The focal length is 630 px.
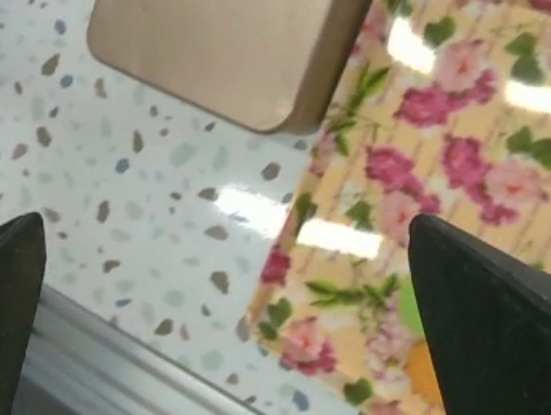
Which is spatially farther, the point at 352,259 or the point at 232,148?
the point at 232,148

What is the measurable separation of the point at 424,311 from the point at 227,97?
296mm

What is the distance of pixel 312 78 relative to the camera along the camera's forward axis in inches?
15.92

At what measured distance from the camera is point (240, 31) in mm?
407

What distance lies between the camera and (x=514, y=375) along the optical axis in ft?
0.33

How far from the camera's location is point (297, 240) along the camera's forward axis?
0.47m

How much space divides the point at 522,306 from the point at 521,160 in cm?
33.1

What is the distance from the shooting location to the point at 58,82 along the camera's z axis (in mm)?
561

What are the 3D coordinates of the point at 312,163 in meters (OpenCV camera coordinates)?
(0.026, -0.032, 0.451)

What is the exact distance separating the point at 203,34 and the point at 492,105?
7.65 inches

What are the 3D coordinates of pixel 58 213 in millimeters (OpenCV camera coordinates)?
(-200, 5, 571)

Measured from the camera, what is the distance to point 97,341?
1.834 ft

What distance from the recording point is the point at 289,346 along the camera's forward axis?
47.5 cm

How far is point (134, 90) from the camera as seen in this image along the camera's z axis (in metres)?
0.53

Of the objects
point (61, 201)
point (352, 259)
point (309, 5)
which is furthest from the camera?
point (61, 201)

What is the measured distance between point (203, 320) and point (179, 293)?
0.03 m

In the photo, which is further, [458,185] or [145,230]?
[145,230]

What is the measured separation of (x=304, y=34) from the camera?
1.277 ft

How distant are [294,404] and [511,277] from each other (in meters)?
0.40

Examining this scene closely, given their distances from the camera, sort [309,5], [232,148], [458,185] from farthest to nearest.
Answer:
1. [232,148]
2. [458,185]
3. [309,5]

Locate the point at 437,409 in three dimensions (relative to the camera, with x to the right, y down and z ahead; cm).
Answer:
(10.7, 13.3, 43.9)

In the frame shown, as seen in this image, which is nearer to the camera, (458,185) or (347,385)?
(458,185)

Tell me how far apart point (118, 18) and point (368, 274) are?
0.26m
